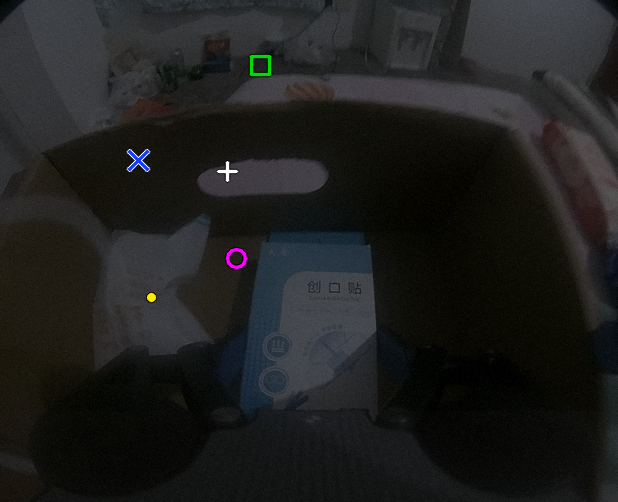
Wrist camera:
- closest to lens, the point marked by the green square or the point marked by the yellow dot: the point marked by the yellow dot
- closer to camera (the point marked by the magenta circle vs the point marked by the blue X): the point marked by the blue X
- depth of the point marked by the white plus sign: 172 mm
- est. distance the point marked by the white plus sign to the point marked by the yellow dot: 91 mm
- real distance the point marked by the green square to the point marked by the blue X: 1381 mm
